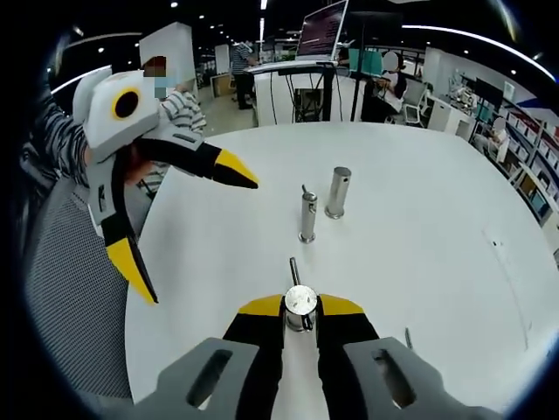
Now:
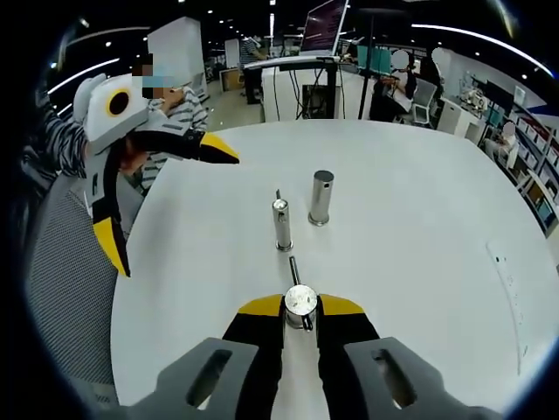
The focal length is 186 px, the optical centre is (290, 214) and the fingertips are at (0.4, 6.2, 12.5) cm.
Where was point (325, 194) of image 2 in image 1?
[343, 188]
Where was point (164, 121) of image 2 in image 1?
[174, 129]
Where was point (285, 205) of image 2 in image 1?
[314, 196]
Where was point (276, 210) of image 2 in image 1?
[306, 201]
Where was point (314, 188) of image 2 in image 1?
[333, 182]
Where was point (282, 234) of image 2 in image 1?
[306, 226]
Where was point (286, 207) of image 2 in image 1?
[315, 199]
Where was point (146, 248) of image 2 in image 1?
[159, 251]
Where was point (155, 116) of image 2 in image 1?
[164, 123]
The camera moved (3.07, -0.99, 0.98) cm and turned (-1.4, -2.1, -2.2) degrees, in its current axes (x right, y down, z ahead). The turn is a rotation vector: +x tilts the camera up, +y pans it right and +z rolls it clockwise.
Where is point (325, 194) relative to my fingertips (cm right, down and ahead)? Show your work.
In image 1: (343, 188)
Lens distortion: small
With the camera's turn undone = (343, 188) rotated by (1.4, 2.1, 2.2) degrees = (352, 185)
Disparity in x = 352 - 325 = 27 px
Pixels from centre = 352 - 290 = 62 px
Depth = (focal length · move right - pixels from centre · move ahead) / disparity = (186 · 3.07 - 62 · 0.98) / 27 = (571.02 - 60.76) / 27 = 510.26 / 27 = 18.9 cm
Right of the camera = (x - centre x) · depth / focal length = (325 - 290) · 18.9 / 186 = 3.6 cm
Down from the camera = (y - centre y) · depth / focal length = (194 - 214) · 18.9 / 186 = -2.0 cm
From the fingertips = (right, down, depth) - fingertips = (3.6, -2.0, 18.9) - (0.4, 6.2, 12.5) = (3.2, -8.2, 6.4) cm
If I closed now, would that point be between the fingertips? no
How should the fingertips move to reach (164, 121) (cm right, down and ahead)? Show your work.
In image 1: (174, 129)
Lens distortion: too large to triangulate
Depth by eye ≈ 15.7 cm
Right of the camera ≈ -14.5 cm
Down from the camera ≈ -10.8 cm
From the fingertips = (right, down, depth) - fingertips = (-14.5, -10.8, 15.7) - (0.4, 6.2, 12.5) = (-14.9, -17.0, 3.2) cm
If I closed now, would that point be between the fingertips? no
